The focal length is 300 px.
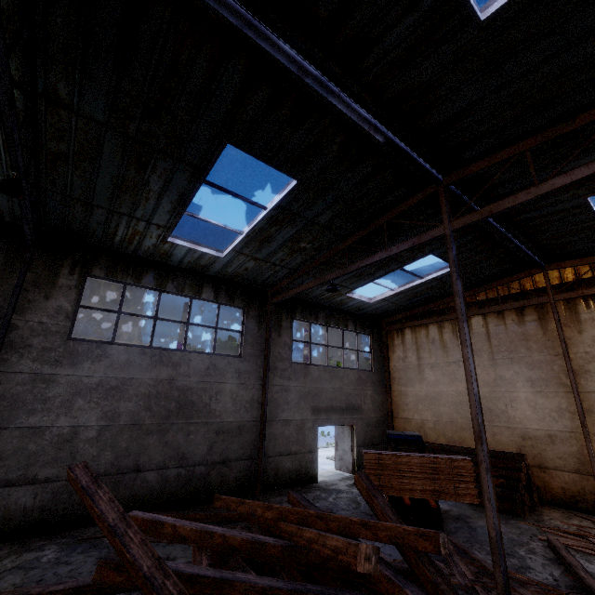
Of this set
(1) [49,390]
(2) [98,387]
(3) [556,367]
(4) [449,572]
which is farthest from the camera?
(3) [556,367]

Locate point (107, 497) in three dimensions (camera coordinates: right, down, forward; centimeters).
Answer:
(-270, 285, 423)

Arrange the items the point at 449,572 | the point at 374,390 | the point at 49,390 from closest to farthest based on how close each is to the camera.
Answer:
the point at 449,572 → the point at 49,390 → the point at 374,390

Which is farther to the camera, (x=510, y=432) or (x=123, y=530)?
(x=510, y=432)

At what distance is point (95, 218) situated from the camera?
27.5 ft

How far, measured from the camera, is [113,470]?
335 inches

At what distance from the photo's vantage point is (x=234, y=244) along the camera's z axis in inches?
387

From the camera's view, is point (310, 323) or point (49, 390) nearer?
point (49, 390)

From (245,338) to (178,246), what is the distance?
441cm

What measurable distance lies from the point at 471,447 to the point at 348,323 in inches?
303

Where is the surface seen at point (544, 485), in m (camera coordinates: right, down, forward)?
(8.94, 6.82, 10.77)

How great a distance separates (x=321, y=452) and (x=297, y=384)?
9.71m

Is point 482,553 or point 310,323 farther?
point 310,323

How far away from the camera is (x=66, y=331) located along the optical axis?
28.2 ft

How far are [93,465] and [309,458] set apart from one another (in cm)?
779

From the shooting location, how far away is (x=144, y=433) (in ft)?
30.1

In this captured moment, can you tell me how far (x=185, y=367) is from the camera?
34.0 feet

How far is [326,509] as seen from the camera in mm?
8945

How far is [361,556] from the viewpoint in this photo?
121 inches

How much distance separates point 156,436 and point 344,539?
793 cm

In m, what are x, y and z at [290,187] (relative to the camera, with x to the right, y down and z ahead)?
(-0.18, -2.81, 7.58)

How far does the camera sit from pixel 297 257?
424 inches

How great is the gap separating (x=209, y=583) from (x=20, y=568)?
5.53m
